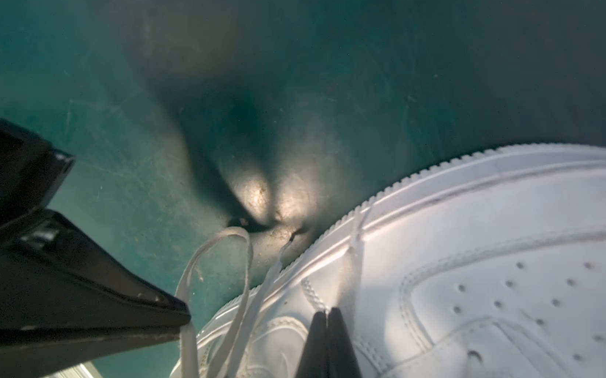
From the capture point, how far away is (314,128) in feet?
0.433

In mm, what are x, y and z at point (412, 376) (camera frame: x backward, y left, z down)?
(-79, -36, 57)

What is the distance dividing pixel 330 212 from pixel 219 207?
7.4cm

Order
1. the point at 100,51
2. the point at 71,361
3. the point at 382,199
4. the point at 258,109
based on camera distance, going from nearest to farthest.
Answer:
1. the point at 71,361
2. the point at 382,199
3. the point at 258,109
4. the point at 100,51

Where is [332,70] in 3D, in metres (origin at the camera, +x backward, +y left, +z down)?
(-0.121, -0.015, -0.055)

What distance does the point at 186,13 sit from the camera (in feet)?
0.451

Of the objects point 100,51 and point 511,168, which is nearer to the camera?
point 511,168

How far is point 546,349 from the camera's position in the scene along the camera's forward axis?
0.068 metres

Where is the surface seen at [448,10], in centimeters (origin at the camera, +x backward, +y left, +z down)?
(-9.8, -6.2, -7.1)

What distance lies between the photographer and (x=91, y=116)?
181mm

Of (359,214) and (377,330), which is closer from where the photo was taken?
(377,330)

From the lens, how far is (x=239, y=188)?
0.517 feet

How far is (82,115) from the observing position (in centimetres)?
18.3

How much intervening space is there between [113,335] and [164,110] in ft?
0.380

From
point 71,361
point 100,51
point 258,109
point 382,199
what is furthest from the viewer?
point 100,51

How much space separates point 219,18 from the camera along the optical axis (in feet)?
0.434

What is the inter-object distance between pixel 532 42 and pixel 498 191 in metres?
0.060

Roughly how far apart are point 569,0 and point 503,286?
105mm

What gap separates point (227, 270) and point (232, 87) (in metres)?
0.114

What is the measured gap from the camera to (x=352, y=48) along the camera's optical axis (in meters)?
0.115

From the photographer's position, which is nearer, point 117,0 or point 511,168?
point 511,168

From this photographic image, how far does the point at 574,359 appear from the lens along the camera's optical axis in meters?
0.066

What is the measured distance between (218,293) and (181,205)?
67mm
